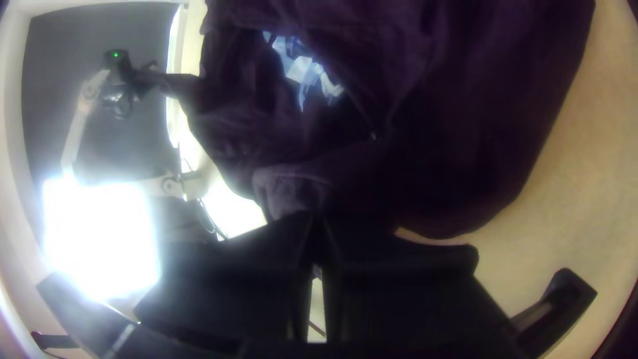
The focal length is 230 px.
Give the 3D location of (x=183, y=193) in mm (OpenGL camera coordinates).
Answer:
(-353, -108, -512)

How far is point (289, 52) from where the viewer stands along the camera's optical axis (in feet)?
0.719

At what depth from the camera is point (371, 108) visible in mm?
150

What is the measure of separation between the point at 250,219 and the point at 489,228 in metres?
0.352

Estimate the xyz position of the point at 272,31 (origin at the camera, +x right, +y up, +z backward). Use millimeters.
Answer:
(-53, 134, -225)

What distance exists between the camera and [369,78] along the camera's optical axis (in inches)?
5.87

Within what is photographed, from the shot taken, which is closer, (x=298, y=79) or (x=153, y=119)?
(x=298, y=79)

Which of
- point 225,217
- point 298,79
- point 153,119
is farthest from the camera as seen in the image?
point 153,119

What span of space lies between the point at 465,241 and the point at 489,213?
2.7 centimetres

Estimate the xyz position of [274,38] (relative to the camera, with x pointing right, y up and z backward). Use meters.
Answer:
(-0.050, 0.128, -0.230)

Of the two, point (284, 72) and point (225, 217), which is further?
point (225, 217)

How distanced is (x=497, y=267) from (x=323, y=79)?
0.689 feet

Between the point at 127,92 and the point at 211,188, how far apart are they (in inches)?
11.81

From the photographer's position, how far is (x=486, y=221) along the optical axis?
11.7cm

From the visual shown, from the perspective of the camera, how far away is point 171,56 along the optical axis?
89.0 centimetres

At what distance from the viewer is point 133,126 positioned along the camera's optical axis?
3.856 ft

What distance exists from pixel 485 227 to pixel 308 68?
0.197 m

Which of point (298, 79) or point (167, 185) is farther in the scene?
point (167, 185)

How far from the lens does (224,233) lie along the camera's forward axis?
0.490 meters

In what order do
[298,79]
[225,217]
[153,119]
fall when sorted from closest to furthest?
[298,79]
[225,217]
[153,119]

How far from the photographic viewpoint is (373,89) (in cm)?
14.8

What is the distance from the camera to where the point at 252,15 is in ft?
0.758

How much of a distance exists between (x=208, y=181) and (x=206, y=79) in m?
0.258
